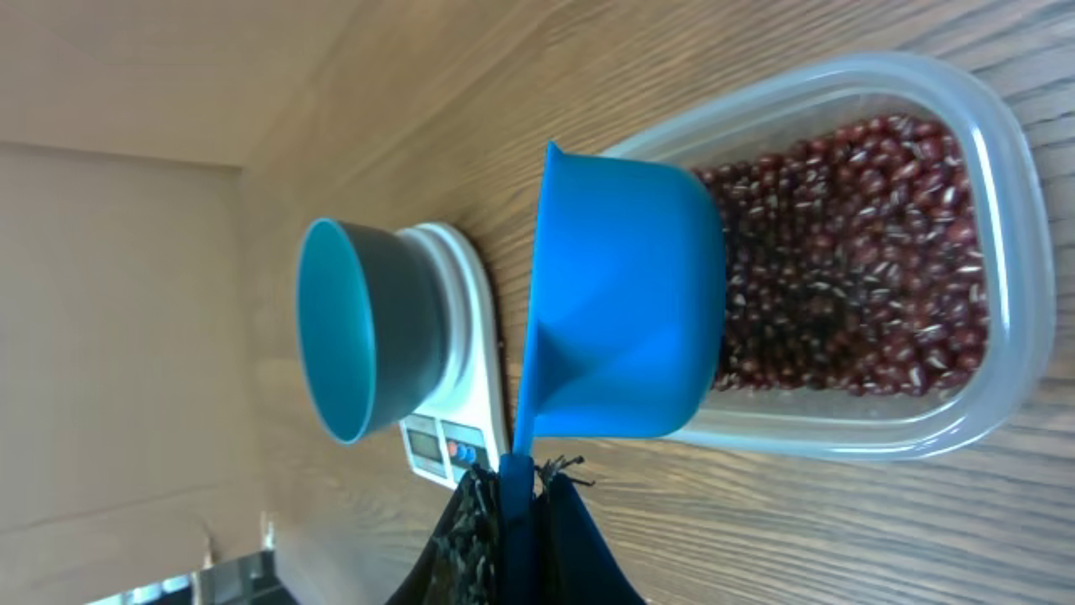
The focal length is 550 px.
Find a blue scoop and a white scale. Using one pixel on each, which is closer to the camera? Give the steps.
Blue scoop: pixel (625, 326), depth ≈ 11.7 cm
White scale: pixel (454, 429), depth ≈ 43.4 cm
Compare the depths: 11.7 < 43.4
Closer to the camera: blue scoop
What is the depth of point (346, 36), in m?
0.613
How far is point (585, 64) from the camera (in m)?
0.326
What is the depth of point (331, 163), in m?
0.671
